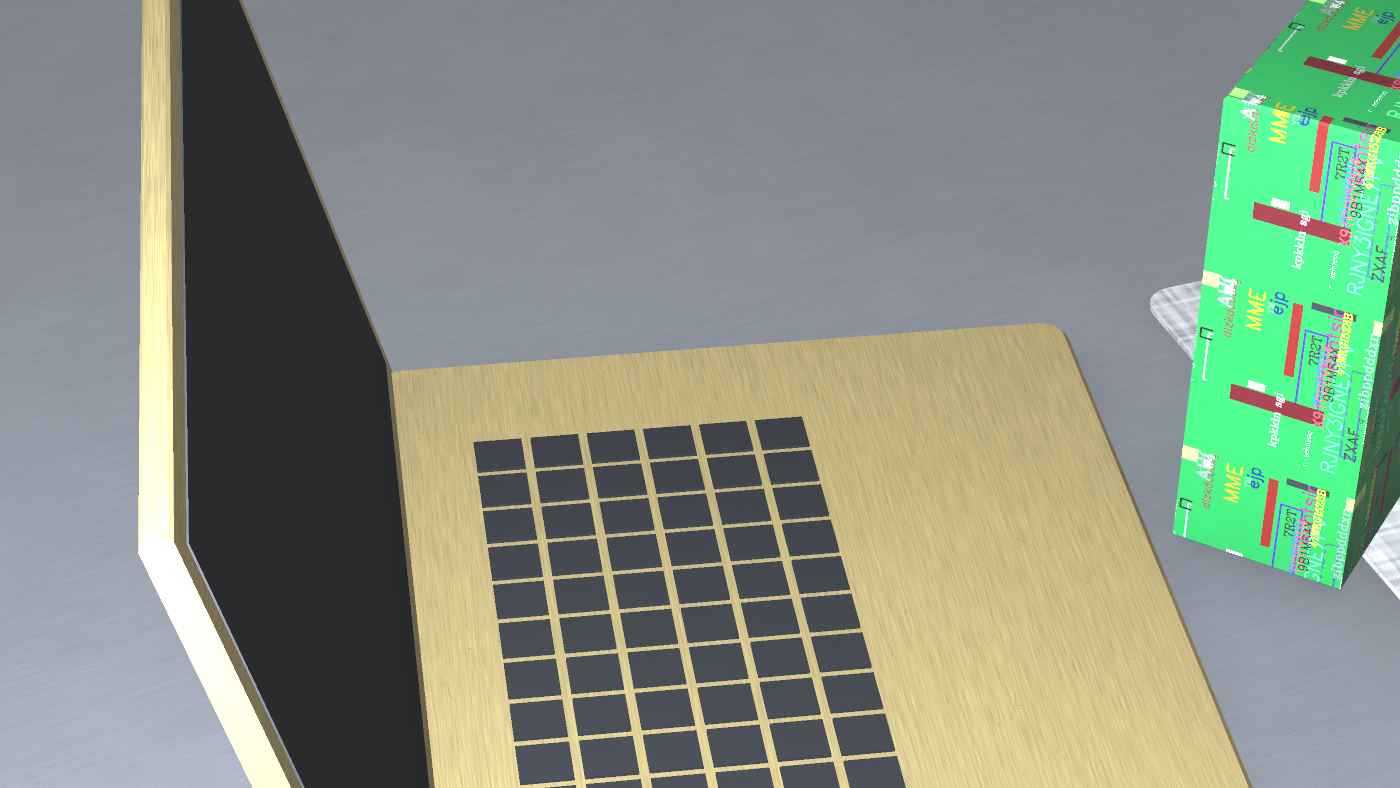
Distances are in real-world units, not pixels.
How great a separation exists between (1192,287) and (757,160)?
0.181 metres

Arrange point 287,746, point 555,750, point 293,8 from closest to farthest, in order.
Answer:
point 287,746 < point 555,750 < point 293,8

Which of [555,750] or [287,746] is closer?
[287,746]

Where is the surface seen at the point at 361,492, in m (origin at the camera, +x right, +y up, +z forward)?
(-0.101, -0.029, 0.948)

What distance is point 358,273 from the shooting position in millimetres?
1166

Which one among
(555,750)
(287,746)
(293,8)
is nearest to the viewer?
(287,746)

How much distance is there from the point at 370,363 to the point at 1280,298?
0.972ft

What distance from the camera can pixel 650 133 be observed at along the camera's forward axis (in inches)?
49.12

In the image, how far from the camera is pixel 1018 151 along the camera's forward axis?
123.8cm

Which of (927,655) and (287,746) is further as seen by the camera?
(927,655)

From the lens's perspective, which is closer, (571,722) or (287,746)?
(287,746)

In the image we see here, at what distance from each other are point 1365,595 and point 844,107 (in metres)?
0.342

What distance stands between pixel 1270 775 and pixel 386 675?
266 millimetres

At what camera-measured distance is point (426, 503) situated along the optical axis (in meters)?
1.034

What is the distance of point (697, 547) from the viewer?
101.5cm

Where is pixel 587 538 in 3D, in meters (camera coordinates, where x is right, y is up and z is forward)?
(-0.036, -0.046, 1.020)

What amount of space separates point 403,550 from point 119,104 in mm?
342

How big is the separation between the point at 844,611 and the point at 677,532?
0.065m

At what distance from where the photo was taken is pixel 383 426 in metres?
1.034

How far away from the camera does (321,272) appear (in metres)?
0.999

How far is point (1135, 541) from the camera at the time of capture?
102.0 centimetres

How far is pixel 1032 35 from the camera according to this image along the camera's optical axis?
1.313 meters

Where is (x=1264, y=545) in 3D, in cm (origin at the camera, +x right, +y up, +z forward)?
(18.1, -4.9, 102.2)
